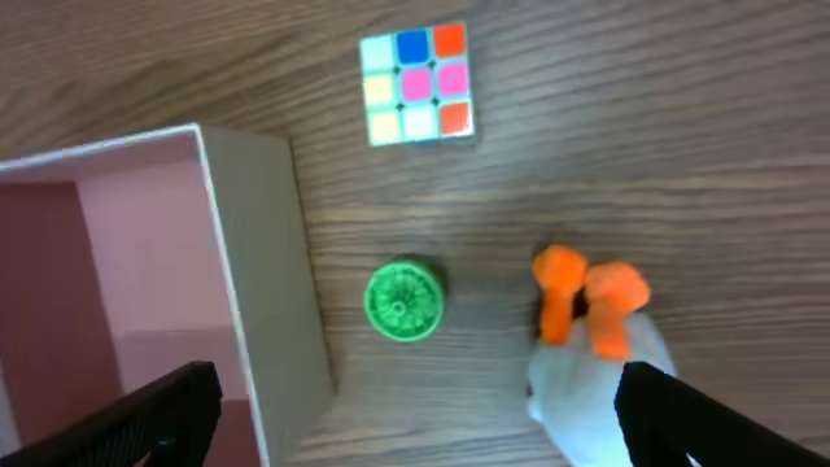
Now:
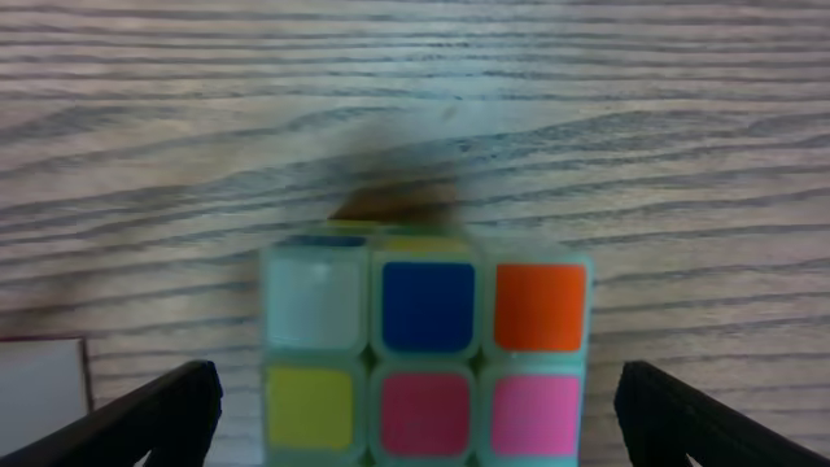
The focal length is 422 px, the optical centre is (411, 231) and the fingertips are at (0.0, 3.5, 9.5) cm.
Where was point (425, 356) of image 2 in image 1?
[414, 65]
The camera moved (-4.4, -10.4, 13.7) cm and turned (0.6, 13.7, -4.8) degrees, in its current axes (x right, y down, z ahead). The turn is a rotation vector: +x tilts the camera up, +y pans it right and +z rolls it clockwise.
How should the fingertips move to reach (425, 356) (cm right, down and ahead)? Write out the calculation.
Same point in image 1: (414, 65)
Lens distortion: small
Corrected for the turn = (414, 65) rotated by (-0.6, -13.7, 4.8) degrees = (326, 63)
Parallax in y = 63 − 356 = -293 px
Pixels from centre = 63 − 231 = -168 px
Depth = (focal length × move down − pixels from centre × move ahead) ÷ parallax = (422 × (-10.4) − (-168) × 13.7) ÷ (-293) = (-4388.8 − (-2301.6)) ÷ (-293) = -2087.2 ÷ (-293) = 7.1 cm
Right of the camera = (x − centre x) × depth ÷ focal length = (425 − 411) × 7.1 ÷ 422 = 0.2 cm
Down from the camera = (y − centre y) × depth ÷ focal length = (356 − 231) × 7.1 ÷ 422 = 2.1 cm
Offset = (right, down, depth) − fingertips = (0.2, 2.1, 7.1) − (0.0, 3.5, 9.5) = (0.2, -1.4, -2.4) cm
Between the fingers? no
